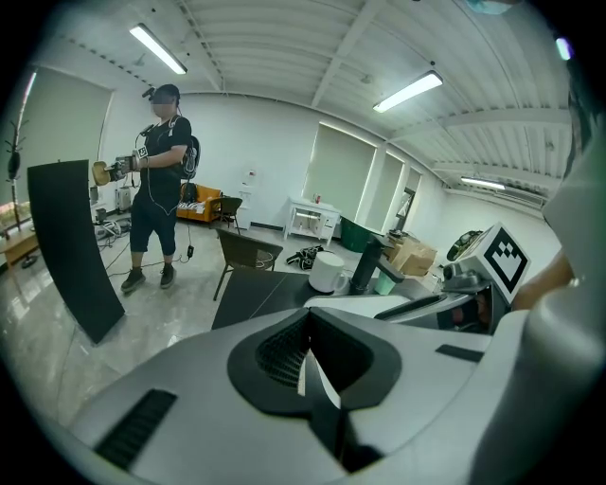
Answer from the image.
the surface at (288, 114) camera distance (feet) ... 7.7
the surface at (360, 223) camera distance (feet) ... 11.6
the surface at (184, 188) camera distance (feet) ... 6.7
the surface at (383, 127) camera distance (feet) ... 8.2
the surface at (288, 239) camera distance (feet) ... 9.2
